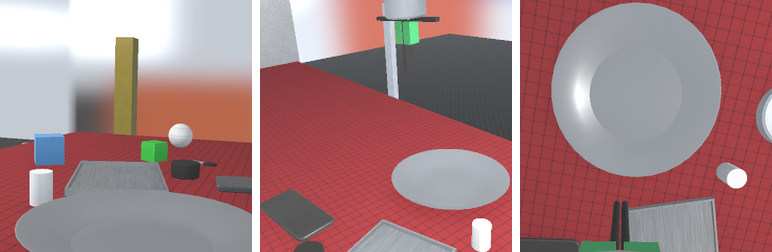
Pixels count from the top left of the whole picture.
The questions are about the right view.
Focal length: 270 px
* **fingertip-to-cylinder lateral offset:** 0.148m to the right
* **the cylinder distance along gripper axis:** 0.206m
